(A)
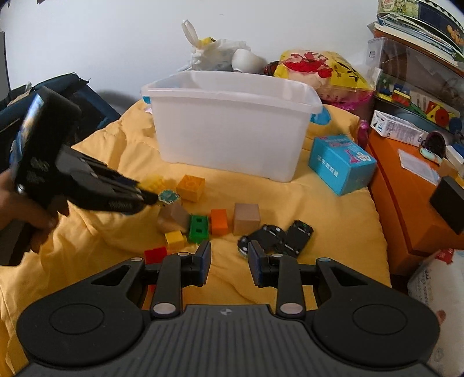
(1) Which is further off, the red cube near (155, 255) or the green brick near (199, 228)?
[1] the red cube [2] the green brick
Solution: [2] the green brick
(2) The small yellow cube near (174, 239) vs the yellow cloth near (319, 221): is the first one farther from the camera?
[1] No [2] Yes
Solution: [1] No
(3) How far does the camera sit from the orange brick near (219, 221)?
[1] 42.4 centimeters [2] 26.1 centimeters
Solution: [2] 26.1 centimeters
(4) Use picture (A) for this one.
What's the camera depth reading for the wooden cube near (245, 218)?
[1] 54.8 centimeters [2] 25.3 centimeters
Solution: [2] 25.3 centimeters
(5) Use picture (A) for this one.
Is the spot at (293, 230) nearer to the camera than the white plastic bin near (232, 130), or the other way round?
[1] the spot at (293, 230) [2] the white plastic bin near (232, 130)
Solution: [1] the spot at (293, 230)
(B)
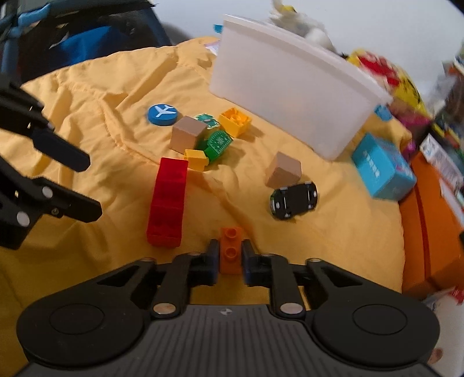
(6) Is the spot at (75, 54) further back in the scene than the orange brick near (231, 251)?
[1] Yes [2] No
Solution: [1] Yes
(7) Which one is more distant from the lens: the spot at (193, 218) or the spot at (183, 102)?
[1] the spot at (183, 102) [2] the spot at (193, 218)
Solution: [1] the spot at (183, 102)
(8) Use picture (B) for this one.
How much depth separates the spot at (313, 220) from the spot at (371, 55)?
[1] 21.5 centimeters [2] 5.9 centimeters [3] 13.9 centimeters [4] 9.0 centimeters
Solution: [3] 13.9 centimeters
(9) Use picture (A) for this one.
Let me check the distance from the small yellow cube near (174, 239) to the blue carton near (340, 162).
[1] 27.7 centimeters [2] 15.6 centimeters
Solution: [1] 27.7 centimeters
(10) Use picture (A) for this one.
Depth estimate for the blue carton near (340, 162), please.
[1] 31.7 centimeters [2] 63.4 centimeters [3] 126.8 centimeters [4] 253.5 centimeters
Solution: [1] 31.7 centimeters
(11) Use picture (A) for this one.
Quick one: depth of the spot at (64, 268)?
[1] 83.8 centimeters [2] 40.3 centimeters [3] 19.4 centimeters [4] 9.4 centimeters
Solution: [3] 19.4 centimeters
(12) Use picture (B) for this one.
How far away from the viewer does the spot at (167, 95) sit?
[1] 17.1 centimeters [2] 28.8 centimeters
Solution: [2] 28.8 centimeters
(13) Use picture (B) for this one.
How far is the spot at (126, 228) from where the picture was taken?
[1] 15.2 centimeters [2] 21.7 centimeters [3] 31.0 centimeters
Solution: [1] 15.2 centimeters
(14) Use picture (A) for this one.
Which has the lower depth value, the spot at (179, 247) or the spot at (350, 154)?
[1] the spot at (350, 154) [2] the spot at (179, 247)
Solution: [2] the spot at (179, 247)
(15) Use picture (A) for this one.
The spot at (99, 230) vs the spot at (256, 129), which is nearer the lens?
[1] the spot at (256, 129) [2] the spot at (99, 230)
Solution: [2] the spot at (99, 230)
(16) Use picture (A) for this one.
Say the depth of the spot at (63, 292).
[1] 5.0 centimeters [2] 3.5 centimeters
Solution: [1] 5.0 centimeters
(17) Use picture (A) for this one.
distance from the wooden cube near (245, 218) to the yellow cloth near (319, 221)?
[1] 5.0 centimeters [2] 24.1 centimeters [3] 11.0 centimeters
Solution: [3] 11.0 centimeters
